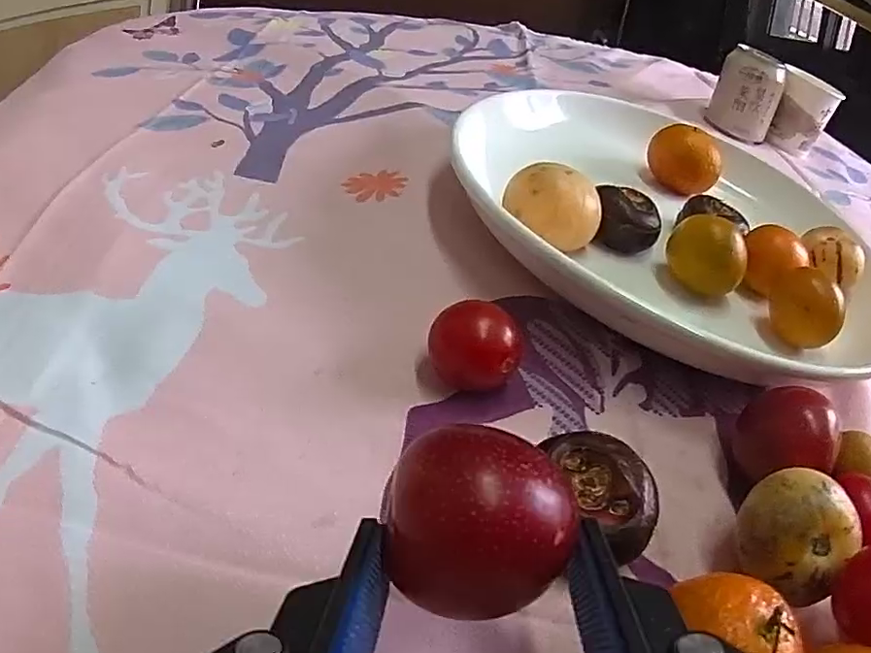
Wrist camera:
<question>Scrolling through this picture from its lower end, which of the dark red plum or the lone tomato at <474, 345> do you come across first?</question>
<answer>the dark red plum</answer>
<question>A graduated filter darkens the photo progressively toward its top edge. Which of the dark red plum or the lone tomato at <474, 345> gets darkened more?</question>
<answer>the lone tomato</answer>
<question>In a depth image where larger numbers mean farther from the camera, which would have the smaller value, the dark red plum or the lone tomato at <474, 345>?</question>
<answer>the dark red plum</answer>
